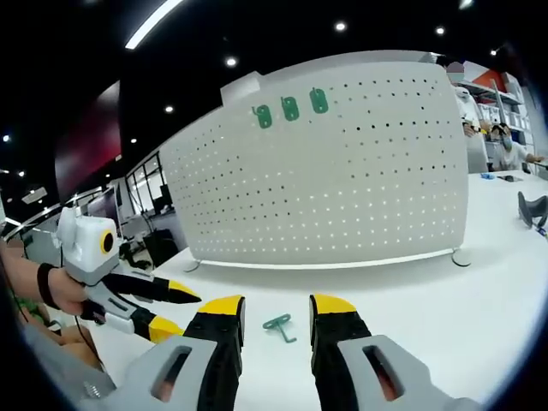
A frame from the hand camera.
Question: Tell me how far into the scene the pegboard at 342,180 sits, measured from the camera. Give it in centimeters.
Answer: 28.7 cm

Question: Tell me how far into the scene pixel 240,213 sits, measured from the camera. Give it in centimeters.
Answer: 38.9 cm

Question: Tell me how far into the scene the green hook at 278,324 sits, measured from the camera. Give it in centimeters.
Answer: 22.8 cm

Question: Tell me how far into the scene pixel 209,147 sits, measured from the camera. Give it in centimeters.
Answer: 36.2 cm

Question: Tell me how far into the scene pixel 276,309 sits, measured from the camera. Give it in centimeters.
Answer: 27.4 cm

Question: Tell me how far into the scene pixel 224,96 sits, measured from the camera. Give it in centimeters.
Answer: 247.6 cm

